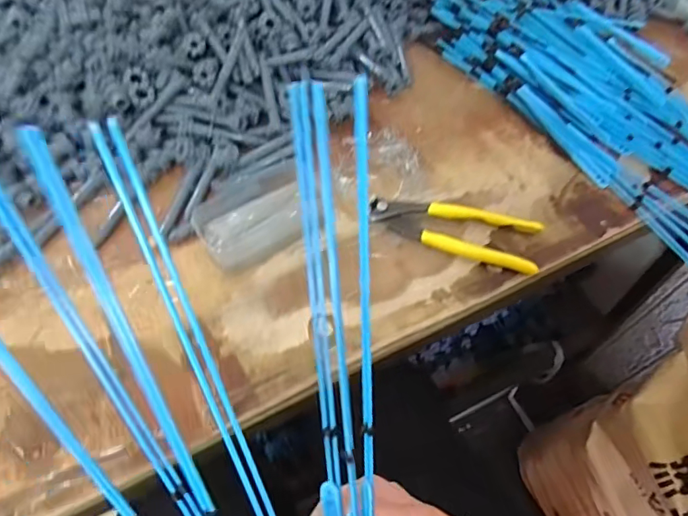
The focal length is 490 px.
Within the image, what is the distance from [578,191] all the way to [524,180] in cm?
5.6

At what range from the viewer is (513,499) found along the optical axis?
109.9 cm

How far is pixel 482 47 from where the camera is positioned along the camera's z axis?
580 mm

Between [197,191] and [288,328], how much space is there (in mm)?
172

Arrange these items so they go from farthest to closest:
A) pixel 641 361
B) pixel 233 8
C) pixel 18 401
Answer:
pixel 641 361, pixel 233 8, pixel 18 401

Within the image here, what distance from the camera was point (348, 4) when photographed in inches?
25.02

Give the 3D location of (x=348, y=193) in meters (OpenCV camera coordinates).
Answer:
(0.006, -0.066, 0.498)

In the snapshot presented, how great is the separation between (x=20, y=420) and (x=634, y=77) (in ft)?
2.25

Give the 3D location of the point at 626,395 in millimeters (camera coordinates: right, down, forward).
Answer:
(454, 220, 758)

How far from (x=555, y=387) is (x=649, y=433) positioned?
0.64 meters

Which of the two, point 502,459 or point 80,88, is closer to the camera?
point 80,88

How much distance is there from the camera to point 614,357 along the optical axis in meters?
1.11

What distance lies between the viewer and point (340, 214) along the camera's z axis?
485 mm

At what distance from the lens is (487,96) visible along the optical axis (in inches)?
22.52

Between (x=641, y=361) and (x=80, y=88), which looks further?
(x=641, y=361)

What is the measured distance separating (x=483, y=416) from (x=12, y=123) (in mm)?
1063

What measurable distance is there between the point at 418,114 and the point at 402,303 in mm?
248

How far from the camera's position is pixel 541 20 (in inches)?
23.72

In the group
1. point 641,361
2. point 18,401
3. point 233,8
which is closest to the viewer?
point 18,401

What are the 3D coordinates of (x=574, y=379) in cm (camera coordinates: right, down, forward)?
(58.7, 30.9, 121.0)

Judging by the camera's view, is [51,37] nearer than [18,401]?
No

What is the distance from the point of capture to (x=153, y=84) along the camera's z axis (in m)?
0.53

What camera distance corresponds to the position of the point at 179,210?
18.91 inches
